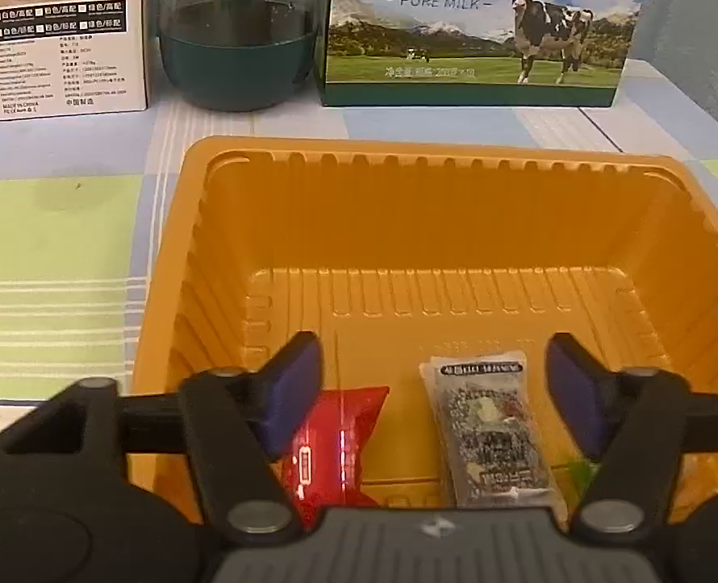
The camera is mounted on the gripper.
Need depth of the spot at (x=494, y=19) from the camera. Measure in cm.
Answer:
Its depth is about 43.4 cm.
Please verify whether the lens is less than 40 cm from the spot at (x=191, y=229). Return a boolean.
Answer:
true
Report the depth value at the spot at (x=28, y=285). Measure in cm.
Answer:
Somewhere near 29.7 cm.
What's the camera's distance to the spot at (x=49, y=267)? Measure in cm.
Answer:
It's about 30.7 cm away.
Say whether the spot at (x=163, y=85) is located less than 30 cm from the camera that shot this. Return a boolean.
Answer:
false
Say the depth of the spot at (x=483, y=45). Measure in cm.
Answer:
Estimated at 44.9 cm.
